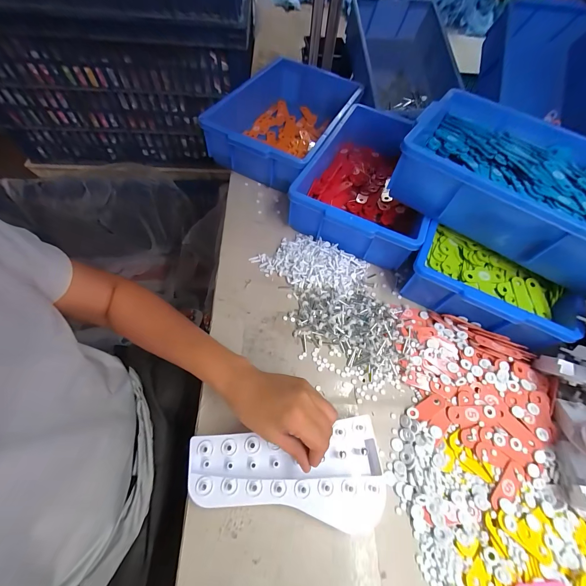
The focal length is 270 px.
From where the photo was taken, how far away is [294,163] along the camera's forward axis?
1.686 ft

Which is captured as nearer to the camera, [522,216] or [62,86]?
[522,216]

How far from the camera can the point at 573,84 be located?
29.26 inches

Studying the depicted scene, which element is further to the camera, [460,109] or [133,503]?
[460,109]

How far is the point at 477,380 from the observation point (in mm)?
405

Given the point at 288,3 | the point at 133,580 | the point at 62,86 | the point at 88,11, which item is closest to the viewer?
the point at 133,580

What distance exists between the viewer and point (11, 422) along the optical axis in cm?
22.8

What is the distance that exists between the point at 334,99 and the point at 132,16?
546 millimetres

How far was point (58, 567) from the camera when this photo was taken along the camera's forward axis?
0.288m

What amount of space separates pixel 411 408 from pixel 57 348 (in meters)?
0.449

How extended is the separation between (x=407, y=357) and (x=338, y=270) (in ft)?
0.604

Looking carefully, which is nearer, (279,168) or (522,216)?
(522,216)

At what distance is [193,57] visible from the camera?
2.499ft

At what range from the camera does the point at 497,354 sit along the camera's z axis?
0.428m

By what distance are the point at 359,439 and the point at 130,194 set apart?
3.687 feet

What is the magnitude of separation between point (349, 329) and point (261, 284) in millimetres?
172

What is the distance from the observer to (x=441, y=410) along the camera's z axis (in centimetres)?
39.1

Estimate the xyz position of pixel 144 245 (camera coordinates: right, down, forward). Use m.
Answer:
(-0.633, -0.200, 1.156)

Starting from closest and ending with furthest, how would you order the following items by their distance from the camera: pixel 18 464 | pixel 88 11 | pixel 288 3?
pixel 18 464 < pixel 88 11 < pixel 288 3

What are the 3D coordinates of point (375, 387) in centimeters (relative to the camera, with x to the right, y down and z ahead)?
(12.5, 14.4, 41.5)

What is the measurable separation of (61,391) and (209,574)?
25.4 cm

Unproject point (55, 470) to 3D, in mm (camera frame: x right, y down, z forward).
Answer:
(-230, 172, 263)

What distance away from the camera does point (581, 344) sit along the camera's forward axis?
14.87 inches
